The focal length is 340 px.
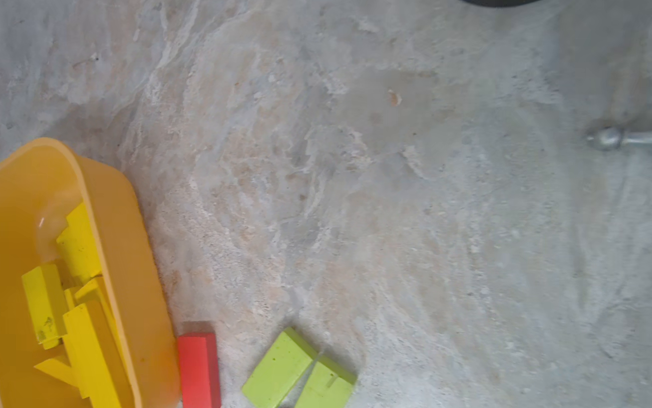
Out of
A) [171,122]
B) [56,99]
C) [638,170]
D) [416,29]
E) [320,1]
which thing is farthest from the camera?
[56,99]

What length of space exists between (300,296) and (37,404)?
267mm

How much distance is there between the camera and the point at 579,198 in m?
0.213

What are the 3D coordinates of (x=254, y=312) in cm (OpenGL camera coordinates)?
(-5.9, -8.3, -26.1)

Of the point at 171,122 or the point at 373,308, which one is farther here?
the point at 171,122

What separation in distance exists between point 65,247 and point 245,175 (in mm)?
200

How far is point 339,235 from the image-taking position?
248 mm

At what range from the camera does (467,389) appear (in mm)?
218

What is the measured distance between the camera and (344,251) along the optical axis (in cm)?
24.6

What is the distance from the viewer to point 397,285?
0.769ft

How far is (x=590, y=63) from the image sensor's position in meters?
0.217

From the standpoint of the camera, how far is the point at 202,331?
0.272 m

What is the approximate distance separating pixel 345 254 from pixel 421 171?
2.92 inches

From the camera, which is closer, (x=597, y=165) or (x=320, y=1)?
(x=597, y=165)

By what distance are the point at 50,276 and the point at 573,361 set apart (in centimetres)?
41.0

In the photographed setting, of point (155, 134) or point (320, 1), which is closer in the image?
point (320, 1)

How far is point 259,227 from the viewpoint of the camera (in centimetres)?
26.5

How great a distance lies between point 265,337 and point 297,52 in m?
0.209

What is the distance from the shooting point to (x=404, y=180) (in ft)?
0.787

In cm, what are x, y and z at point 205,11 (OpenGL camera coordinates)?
(-10.5, 15.1, -29.8)

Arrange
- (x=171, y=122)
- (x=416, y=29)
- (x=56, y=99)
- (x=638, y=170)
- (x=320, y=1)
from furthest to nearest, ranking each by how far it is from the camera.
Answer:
(x=56, y=99) → (x=171, y=122) → (x=320, y=1) → (x=416, y=29) → (x=638, y=170)

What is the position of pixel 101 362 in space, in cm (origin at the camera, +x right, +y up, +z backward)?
(-18.1, -11.9, -24.1)

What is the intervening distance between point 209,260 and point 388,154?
164 millimetres
